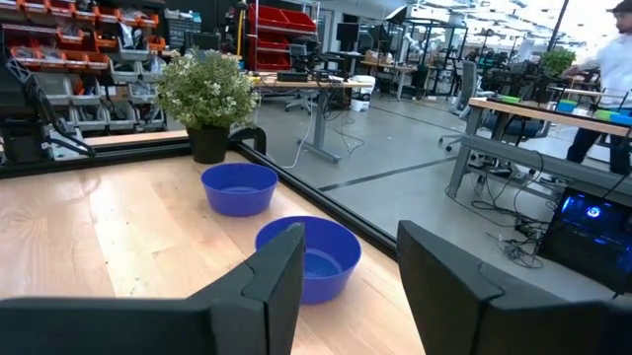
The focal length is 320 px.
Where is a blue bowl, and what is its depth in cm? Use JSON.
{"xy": [240, 183], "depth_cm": 55.9}
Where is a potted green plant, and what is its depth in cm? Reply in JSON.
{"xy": [207, 98], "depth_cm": 56.7}
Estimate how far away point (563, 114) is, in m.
2.053
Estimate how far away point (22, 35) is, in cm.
179.2
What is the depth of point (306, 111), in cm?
514.0
